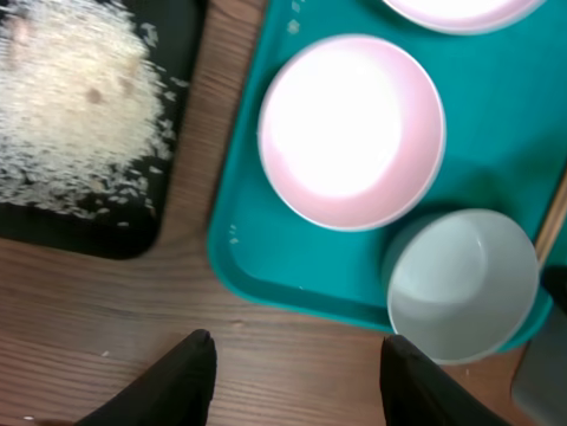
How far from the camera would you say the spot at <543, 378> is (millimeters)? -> 334 millimeters
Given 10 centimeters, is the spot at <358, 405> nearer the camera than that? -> no
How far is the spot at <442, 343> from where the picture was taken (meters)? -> 0.299 meters
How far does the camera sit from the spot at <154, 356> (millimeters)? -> 312 millimeters
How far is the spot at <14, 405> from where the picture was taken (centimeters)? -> 30.7 centimeters
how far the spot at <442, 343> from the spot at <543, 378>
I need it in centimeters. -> 12.3 centimeters
